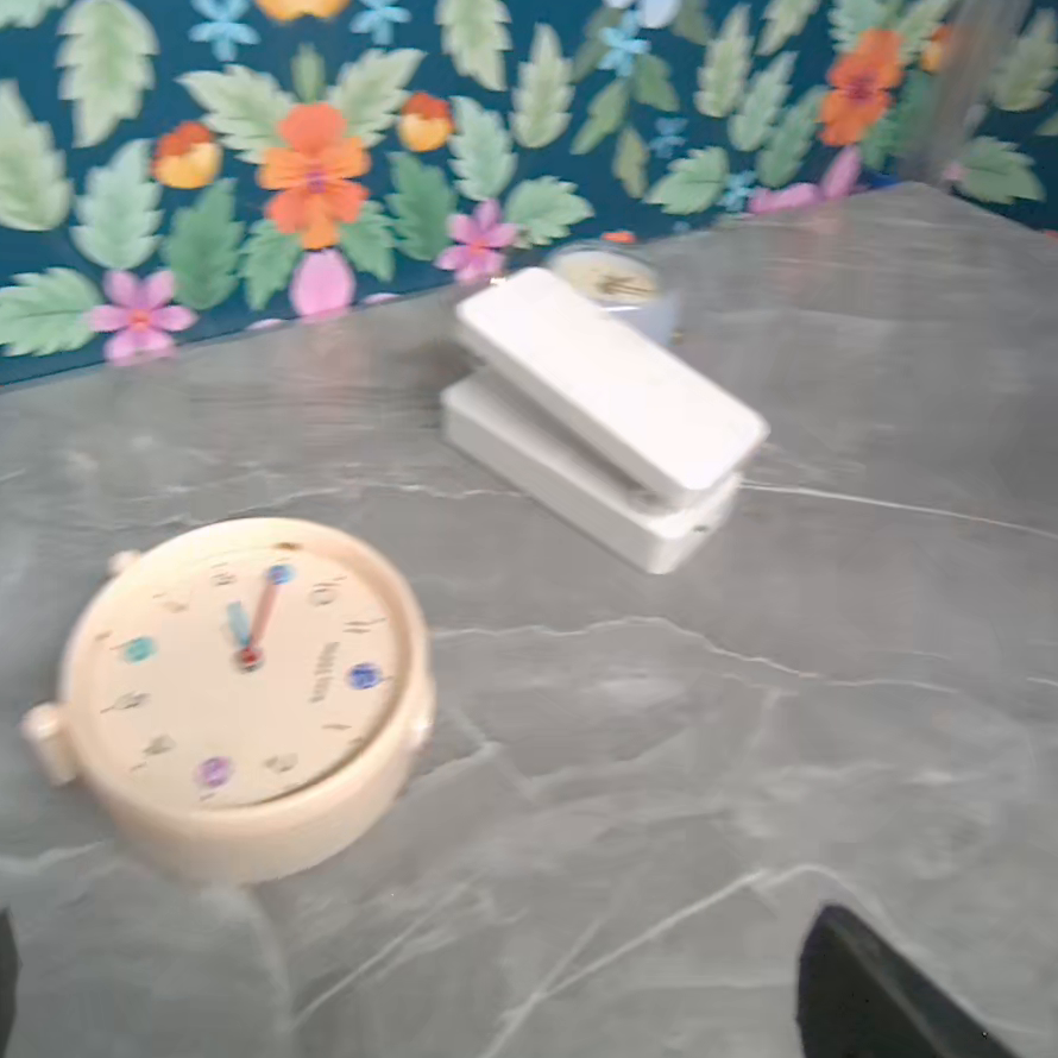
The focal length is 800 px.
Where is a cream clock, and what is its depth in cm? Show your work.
Pixel: (239, 688)
Opposite edges: (90, 602), (404, 786)
Size in pixels = √((404 - 90)² + (786 - 602)²) = 364 px
Actual size ≈ 12.9 cm
Distance = focal length × actual size / size in pixels = 800 × 12.9 / 364 = 28.4 cm
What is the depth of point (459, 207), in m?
0.57
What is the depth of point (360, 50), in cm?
48.8
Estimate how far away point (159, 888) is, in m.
0.26
